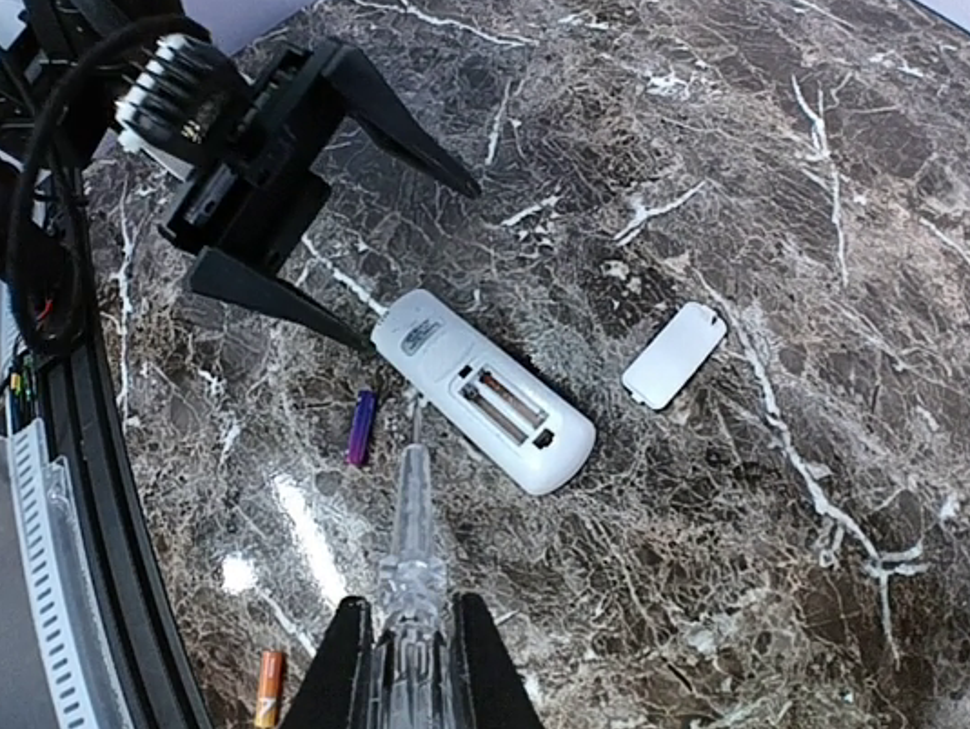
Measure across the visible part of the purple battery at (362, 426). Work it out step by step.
Physical span ≈ 4.4 cm
Opposite edges: (355, 466), (369, 389)
Span in the image = √((369 − 355)² + (466 − 389)²) = 78 px
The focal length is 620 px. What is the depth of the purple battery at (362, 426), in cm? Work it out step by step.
Distance = focal length × physical span / span in the image = 620 × 4.4 / 78 = 35.0 cm
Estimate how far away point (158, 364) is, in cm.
43.0
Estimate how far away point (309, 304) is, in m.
0.251
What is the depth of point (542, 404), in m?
0.297
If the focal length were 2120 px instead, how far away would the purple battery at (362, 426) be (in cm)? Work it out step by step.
Distance = focal length × physical span / span in the image = 2120 × 4.4 / 78 = 119.6 cm
